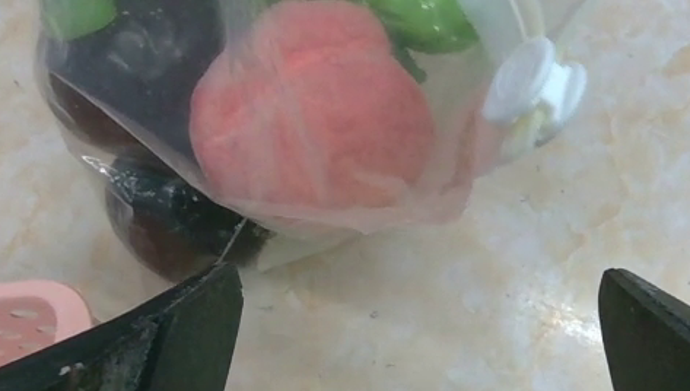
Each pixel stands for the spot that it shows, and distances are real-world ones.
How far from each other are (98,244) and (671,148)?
27.3 cm

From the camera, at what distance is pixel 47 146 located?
0.330 meters

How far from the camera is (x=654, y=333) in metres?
0.106

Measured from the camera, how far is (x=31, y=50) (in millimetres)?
360

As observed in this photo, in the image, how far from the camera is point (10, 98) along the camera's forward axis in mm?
347

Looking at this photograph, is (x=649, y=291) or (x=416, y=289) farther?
(x=416, y=289)

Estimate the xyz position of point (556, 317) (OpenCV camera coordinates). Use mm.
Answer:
(90, 52, 259)

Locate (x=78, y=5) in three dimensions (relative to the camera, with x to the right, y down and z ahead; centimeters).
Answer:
(-8.1, -5.8, 20.2)

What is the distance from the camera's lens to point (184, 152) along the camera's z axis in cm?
18.8

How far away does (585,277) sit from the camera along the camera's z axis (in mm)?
265

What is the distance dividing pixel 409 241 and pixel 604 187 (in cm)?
9.5

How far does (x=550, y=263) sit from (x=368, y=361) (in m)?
0.090

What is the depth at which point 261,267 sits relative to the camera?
0.930 feet

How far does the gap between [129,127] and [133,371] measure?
11.3 centimetres

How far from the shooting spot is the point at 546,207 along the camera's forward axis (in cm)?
28.2

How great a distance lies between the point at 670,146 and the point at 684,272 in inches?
2.52

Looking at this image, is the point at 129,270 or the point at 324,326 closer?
the point at 324,326

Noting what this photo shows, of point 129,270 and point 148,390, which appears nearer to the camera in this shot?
point 148,390

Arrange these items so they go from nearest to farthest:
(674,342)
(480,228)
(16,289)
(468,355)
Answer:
(674,342) < (16,289) < (468,355) < (480,228)

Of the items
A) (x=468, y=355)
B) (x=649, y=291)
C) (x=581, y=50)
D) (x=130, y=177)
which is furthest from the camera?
(x=581, y=50)

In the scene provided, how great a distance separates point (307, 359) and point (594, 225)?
0.459 feet

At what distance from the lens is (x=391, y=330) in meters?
0.265

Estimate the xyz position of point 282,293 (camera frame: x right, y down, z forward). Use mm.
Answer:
(-26, 43, 279)
